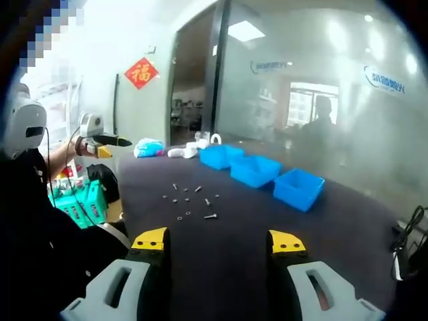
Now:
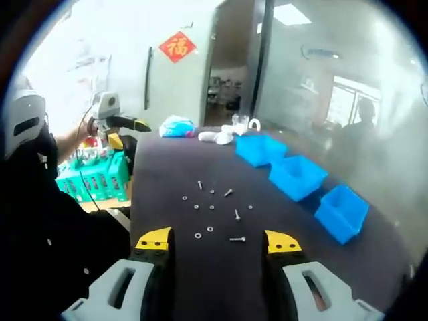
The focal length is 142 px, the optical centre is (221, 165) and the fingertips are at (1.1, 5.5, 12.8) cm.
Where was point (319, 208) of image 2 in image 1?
[276, 187]
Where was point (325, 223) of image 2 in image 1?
[284, 198]
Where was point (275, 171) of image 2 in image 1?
[235, 169]
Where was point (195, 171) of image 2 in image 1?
[170, 179]
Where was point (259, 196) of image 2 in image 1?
[224, 189]
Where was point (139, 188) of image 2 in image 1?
[127, 197]
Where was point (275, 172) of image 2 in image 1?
[235, 170]
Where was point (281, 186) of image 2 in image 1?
[241, 179]
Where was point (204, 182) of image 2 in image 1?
[178, 184]
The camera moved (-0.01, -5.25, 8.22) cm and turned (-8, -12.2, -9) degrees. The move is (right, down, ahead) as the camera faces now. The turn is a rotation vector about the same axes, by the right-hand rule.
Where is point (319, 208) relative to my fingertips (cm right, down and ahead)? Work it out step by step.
Same point in image 1: (276, 187)
Lens distortion: too large to triangulate
Estimated depth ≈ 24.7 cm
Right of the camera ≈ 21.5 cm
Down from the camera ≈ 9.5 cm
Offset = (right, down, depth) - fingertips = (21.5, 9.5, 24.7) - (1.1, 5.5, 12.8) = (20.4, 4.0, 11.9) cm
Would the fingertips close on that exact spot? no
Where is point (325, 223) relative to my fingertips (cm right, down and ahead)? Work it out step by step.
Same point in image 1: (284, 198)
Lens distortion: too large to triangulate
Estimated depth ≈ 23.0 cm
Right of the camera ≈ 22.6 cm
Down from the camera ≈ 12.8 cm
Offset = (right, down, depth) - fingertips = (22.6, 12.8, 23.0) - (1.1, 5.5, 12.8) = (21.5, 7.3, 10.2) cm
Would the fingertips close on that exact spot? no
